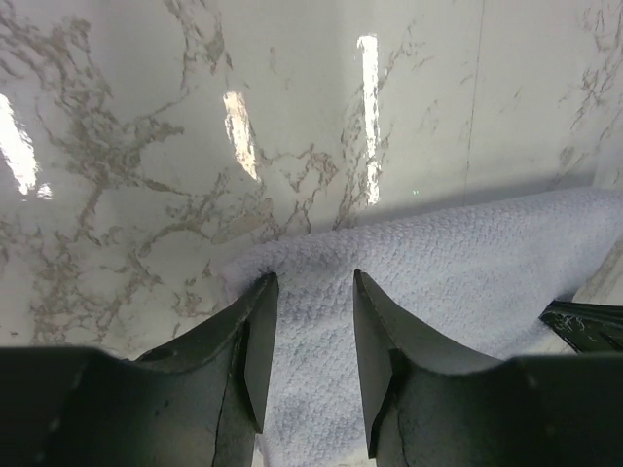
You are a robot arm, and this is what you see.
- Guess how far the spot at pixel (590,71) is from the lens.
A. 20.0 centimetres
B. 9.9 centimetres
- A
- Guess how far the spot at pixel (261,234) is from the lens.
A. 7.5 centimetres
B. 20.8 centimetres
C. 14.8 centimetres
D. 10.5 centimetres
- C
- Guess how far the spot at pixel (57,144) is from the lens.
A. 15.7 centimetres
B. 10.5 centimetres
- B
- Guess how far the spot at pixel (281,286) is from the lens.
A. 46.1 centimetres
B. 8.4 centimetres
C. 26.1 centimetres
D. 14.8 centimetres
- D
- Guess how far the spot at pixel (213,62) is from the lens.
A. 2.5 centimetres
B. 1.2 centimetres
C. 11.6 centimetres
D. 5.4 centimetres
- C
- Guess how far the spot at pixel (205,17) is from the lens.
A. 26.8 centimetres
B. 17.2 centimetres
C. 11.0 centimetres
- C
